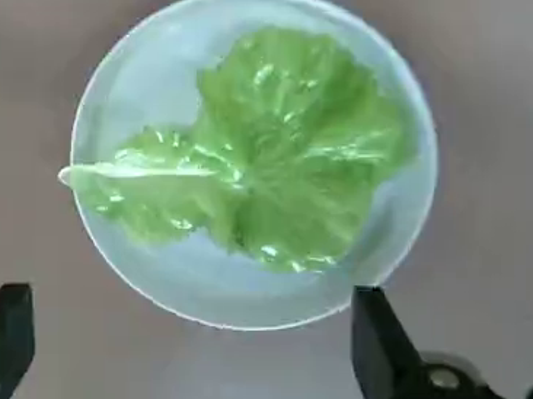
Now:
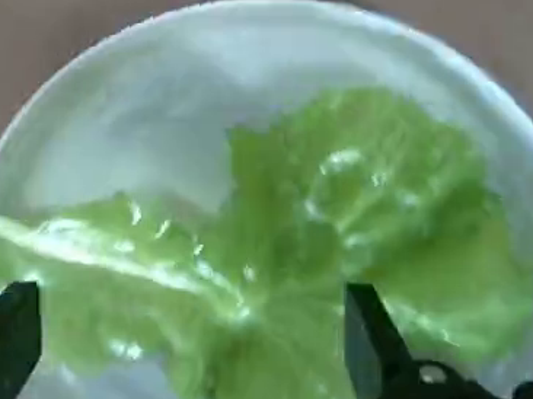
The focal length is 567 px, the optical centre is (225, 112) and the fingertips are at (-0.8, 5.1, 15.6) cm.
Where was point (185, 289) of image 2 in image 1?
[201, 174]
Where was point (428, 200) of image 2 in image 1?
[321, 81]
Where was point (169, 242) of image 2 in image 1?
[181, 146]
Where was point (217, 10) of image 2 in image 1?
[172, 10]
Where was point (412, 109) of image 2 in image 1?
[295, 32]
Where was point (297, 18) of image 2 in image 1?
[217, 1]
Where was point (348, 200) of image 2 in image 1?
[275, 94]
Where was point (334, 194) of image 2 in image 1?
[266, 93]
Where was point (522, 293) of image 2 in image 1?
[395, 118]
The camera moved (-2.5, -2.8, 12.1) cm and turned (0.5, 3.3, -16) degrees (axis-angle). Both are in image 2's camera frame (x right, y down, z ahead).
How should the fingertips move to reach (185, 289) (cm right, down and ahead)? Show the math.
In image 1: (201, 174)
Lens distortion: small
Without the rotation = (201, 174) rotated by (-0.5, -3.3, 16) degrees = (152, 166)
Parallax in y = 166 − 289 = -123 px
Pixels from centre = 166 − 112 = 54 px
Depth = (focal length × move down − pixels from centre × move ahead) / parallax = (567 × (-2.8) − 54 × 12.1) / (-123) = (-1587.6 − 653.4) / (-123) = -2241 / (-123) = 18.2 cm
Right of the camera = (x − centre x) × depth / focal length = (185 − 225) × 18.2 / 567 = -1.3 cm
Down from the camera = (y − centre y) × depth / focal length = (289 − 112) × 18.2 / 567 = 5.7 cm
From the fingertips = (right, down, depth) − fingertips = (-1.3, 5.7, 18.2) − (-0.8, 5.1, 15.6) = (-0.5, 0.6, 2.6) cm
Would closing now pinch that exact spot? no
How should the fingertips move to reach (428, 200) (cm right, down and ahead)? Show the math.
In image 1: (321, 81)
Lens distortion: small
Without the rotation = (321, 81) rotated by (-0.5, -3.3, 16) degrees = (292, 109)
Parallax in x = 292 − 428 = -136 px
Pixels from centre = 292 − 225 = 67 px
Depth = (focal length × move right − pixels from centre × move ahead) / parallax = (567 × (-2.5) − 67 × 12.1) / (-136) = (-1417.5 − 810.7) / (-136) = -2228.2 / (-136) = 16.4 cm
Right of the camera = (x − centre x) × depth / focal length = (428 − 225) × 16.4 / 567 = 5.9 cm
Down from the camera = (y − centre y) × depth / focal length = (200 − 112) × 16.4 / 567 = 2.5 cm
From the fingertips = (right, down, depth) − fingertips = (5.9, 2.5, 16.4) − (-0.8, 5.1, 15.6) = (6.7, -2.6, 0.8) cm
Would closing now pinch that exact spot? no
